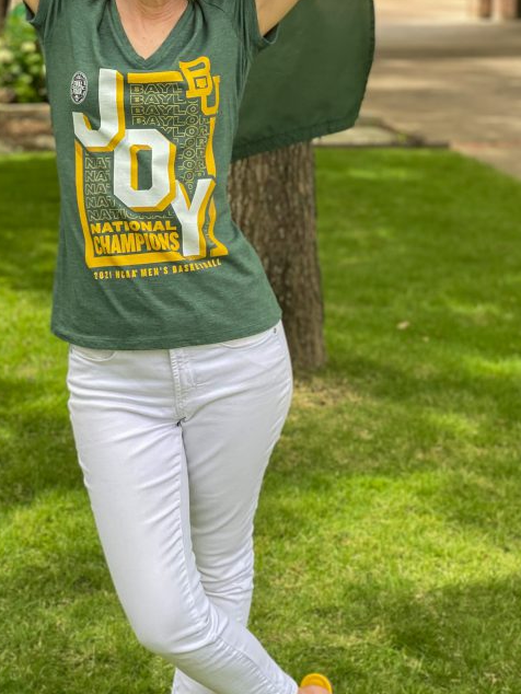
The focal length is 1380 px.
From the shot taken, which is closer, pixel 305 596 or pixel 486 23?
pixel 305 596

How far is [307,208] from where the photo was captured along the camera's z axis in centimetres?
470

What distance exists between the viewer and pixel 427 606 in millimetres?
3398

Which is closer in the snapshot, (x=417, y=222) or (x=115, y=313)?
(x=115, y=313)

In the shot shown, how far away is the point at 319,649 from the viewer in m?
3.19

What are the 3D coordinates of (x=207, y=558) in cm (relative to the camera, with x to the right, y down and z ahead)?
(-9, 37, 244)

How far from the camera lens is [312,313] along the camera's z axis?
4.83 meters

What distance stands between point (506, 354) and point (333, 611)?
82.8 inches

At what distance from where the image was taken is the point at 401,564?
360 centimetres

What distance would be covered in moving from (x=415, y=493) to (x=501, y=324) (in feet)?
5.60

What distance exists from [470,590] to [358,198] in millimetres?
4505

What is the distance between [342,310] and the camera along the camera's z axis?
18.8 ft

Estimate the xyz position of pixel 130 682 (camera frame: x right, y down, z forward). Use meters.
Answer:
(-0.28, 0.73, 3.01)

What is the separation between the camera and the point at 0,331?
17.5 ft

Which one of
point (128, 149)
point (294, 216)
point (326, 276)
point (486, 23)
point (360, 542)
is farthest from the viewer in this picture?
point (486, 23)

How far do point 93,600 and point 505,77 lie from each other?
36.9 feet

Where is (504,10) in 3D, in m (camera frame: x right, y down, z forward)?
(3.76, -5.20, 21.39)

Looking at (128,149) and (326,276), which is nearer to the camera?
(128,149)

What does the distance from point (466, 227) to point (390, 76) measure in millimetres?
7103

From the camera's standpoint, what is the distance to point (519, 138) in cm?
998

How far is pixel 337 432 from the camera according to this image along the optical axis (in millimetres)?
4458

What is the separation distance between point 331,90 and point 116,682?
161cm

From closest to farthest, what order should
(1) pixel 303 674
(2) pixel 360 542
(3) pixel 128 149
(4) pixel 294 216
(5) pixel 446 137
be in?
1. (3) pixel 128 149
2. (1) pixel 303 674
3. (2) pixel 360 542
4. (4) pixel 294 216
5. (5) pixel 446 137
